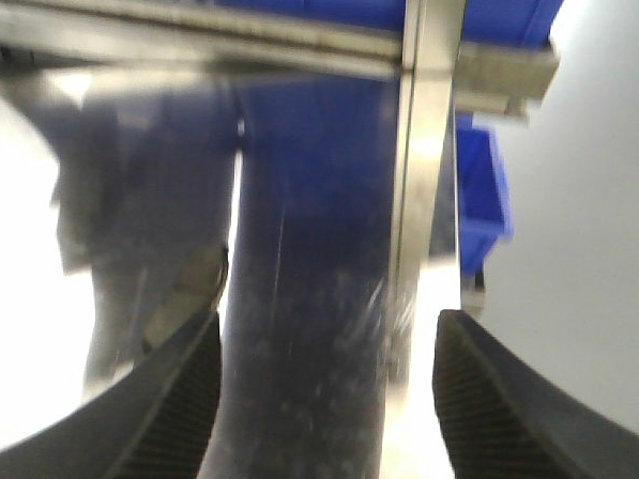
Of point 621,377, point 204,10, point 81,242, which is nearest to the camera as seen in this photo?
point 81,242

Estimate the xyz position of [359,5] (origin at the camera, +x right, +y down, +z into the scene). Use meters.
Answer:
(0.051, -0.301, 0.674)

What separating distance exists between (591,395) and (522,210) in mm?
529

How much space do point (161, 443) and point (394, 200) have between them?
1.373ft

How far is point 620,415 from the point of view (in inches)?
44.80

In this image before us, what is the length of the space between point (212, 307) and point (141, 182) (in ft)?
0.596

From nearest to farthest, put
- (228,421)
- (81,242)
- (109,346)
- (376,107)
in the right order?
(228,421), (109,346), (81,242), (376,107)

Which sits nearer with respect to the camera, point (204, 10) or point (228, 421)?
point (228, 421)

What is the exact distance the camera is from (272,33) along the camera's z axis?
669 millimetres

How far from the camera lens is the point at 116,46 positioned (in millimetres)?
667

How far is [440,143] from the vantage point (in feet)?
1.755

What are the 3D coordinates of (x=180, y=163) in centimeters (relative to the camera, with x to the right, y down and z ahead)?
(-14.1, -7.8, 54.0)

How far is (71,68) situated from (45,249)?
0.320m

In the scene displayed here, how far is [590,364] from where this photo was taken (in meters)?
1.222

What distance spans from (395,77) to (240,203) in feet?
0.900

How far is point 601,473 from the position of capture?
0.063 m

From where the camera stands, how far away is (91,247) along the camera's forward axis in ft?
1.534

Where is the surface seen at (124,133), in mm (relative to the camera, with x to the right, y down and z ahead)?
(-212, -116, 580)

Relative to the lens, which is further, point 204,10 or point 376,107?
point 204,10

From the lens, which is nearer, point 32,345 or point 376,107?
point 32,345

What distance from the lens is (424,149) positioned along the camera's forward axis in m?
0.532

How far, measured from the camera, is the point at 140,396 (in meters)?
0.083

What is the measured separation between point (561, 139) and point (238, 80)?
1.337m
